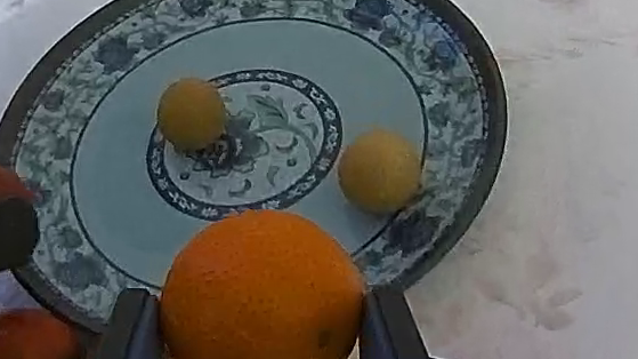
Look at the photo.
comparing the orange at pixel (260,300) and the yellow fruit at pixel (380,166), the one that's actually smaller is the yellow fruit.
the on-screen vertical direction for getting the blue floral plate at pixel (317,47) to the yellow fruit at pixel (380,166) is down
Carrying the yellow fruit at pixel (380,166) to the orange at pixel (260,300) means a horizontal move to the left in the frame.
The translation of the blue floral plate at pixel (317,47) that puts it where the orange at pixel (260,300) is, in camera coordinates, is 2.1 cm to the left, 5.8 cm down and 15.4 cm back.
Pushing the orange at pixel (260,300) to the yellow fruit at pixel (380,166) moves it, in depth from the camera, farther
